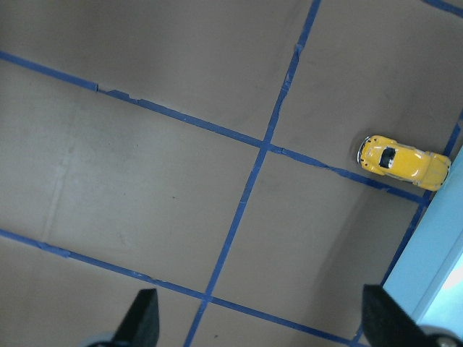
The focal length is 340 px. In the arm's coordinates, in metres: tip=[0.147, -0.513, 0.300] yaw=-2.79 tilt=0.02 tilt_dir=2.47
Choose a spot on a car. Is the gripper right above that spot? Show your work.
Car: pixel (383, 157)
Spot straight below the gripper: (239, 186)
Offset right in the image: about 0.182 m
Offset up in the image: about 0.040 m
Image right, in the arm's axes = (cos(yaw), sin(yaw)) = (cos(-2.79), sin(-2.79)) = (-0.939, -0.344)
Image up, in the arm's axes = (-sin(yaw), cos(yaw)) = (0.344, -0.939)
Move = offset right * image right + offset up * image up = 0.182 * (-0.939, -0.344) + 0.040 * (0.344, -0.939) = (-0.157, -0.100) m
New position = tip + move = (0.147, -0.513) + (-0.157, -0.100) = (-0.010, -0.613) m
Distance to move = sqrt((-0.157)^2 + (-0.100)^2) = 0.186 m
Lined up (within 0.02 m)? 0.186 >= 0.02, so no
